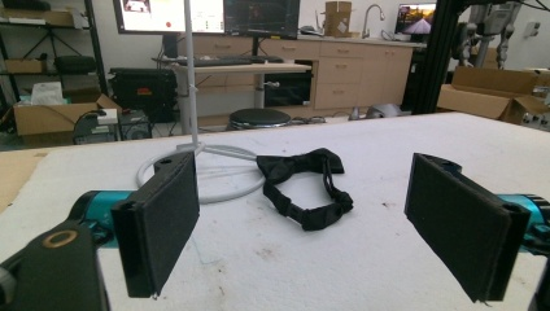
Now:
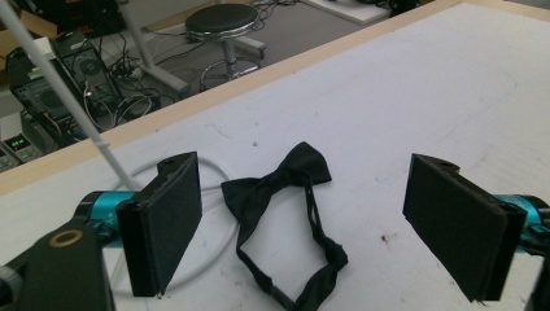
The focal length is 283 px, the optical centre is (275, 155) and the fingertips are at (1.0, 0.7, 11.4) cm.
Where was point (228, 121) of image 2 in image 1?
[265, 139]
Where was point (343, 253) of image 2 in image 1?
[348, 197]
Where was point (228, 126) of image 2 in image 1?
[265, 141]
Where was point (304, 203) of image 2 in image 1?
[320, 178]
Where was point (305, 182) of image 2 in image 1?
[323, 160]
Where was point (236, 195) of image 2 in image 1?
[267, 162]
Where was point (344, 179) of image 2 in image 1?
[355, 174]
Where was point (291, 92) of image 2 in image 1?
[316, 132]
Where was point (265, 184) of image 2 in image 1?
[291, 159]
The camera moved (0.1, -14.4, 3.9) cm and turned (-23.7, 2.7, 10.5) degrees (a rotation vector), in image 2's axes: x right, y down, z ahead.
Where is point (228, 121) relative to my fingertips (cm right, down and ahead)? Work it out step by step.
Match in image 1: (265, 139)
Lens distortion: small
With the camera's turn undone = (265, 139) rotated by (23.7, -2.7, -10.5) degrees = (235, 16)
Disparity in y = 16 - 121 = -105 px
Pixels from centre = 16 - 155 = -139 px
Depth = (focal length * move down - pixels from centre * move ahead) / disparity = (283 * (-14.4) - (-139) * 3.9) / (-105) = (-4075.2 - (-542.1)) / (-105) = -3533.1 / (-105) = 33.6 cm
Right of the camera = (x - centre x) * depth / focal length = (228 - 275) * 33.6 / 283 = -5.6 cm
Down from the camera = (y - centre y) * depth / focal length = (121 - 155) * 33.6 / 283 = -4.0 cm
From the fingertips = (right, down, depth) - fingertips = (-5.6, -4.0, 33.6) - (1.0, 0.7, 11.4) = (-6.6, -4.7, 22.2) cm
Would the fingertips close on that exact spot? no
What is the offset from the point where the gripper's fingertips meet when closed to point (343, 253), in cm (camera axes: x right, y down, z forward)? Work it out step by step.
Match in image 1: (348, 197)
Lens distortion: small
With the camera's turn undone = (348, 197) rotated by (23.7, -2.7, -10.5) degrees = (332, 65)
Disparity in y = 65 - 253 = -188 px
Pixels from centre = 65 - 155 = -90 px
Depth = (focal length * move down - pixels from centre * move ahead) / disparity = (283 * (-14.4) - (-90) * 3.9) / (-188) = (-4075.2 - (-351)) / (-188) = -3724.2 / (-188) = 19.8 cm
Right of the camera = (x - centre x) * depth / focal length = (343 - 275) * 19.8 / 283 = 4.8 cm
Down from the camera = (y - centre y) * depth / focal length = (253 - 155) * 19.8 / 283 = 6.9 cm
From the fingertips = (right, down, depth) - fingertips = (4.8, 6.9, 19.8) - (1.0, 0.7, 11.4) = (3.8, 6.2, 8.4) cm
Would the fingertips close on that exact spot? no
